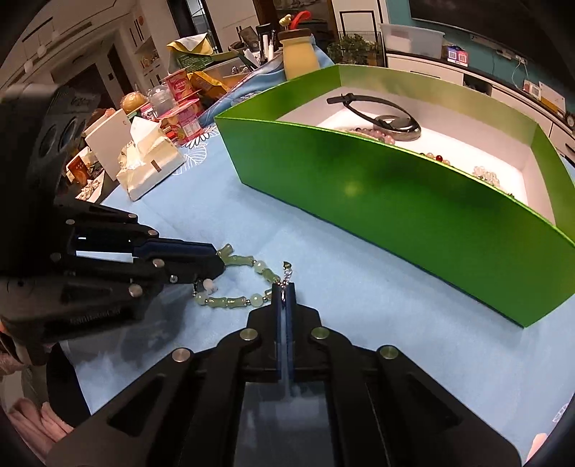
- Where along the depth axis is the surface at x=132, y=135, counting from the camera?
- ~26.8 cm.
- Find out if the surface at x=295, y=333 is farther than 5 cm from the camera
(Y/N)
- Y.
- distance the surface at x=422, y=81 and the surface at x=311, y=107
- ~14.2 cm.
- Estimate the camera's range to the surface at x=345, y=401.
- ~4.7 cm.
- Depth estimate for the surface at x=311, y=107, please.
- ~23.1 cm.
